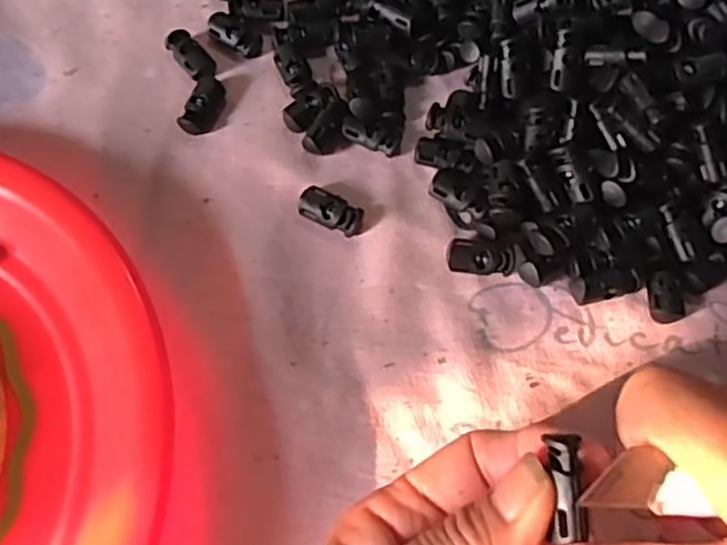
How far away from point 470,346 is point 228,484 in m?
0.106

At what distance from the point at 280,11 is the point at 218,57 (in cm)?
3.9

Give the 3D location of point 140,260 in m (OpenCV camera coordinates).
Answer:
(-0.091, -0.006, 0.277)

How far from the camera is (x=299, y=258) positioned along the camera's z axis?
0.288 metres

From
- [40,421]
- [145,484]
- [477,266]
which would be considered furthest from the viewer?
[477,266]

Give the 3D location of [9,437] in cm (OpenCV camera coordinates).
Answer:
(-12.9, 5.9, 25.0)

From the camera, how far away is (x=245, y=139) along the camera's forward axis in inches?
12.11

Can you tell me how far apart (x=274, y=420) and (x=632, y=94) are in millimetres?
193

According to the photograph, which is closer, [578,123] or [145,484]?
[145,484]

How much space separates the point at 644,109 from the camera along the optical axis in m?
0.277

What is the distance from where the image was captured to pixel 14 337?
26.5 cm

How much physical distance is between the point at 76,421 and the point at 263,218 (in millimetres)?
108

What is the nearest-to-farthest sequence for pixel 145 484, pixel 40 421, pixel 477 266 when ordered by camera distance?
pixel 145 484, pixel 40 421, pixel 477 266

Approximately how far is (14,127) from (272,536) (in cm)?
20.6

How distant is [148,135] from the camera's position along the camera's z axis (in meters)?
0.304

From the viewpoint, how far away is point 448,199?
298 mm

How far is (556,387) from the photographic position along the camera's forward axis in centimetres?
27.7

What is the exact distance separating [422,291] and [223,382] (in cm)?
8.9

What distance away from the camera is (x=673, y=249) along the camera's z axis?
11.50 inches

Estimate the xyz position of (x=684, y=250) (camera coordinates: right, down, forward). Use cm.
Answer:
(13.3, -1.0, 29.1)

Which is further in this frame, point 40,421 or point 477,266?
point 477,266

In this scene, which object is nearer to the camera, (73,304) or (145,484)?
(145,484)

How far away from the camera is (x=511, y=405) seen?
27.3 centimetres
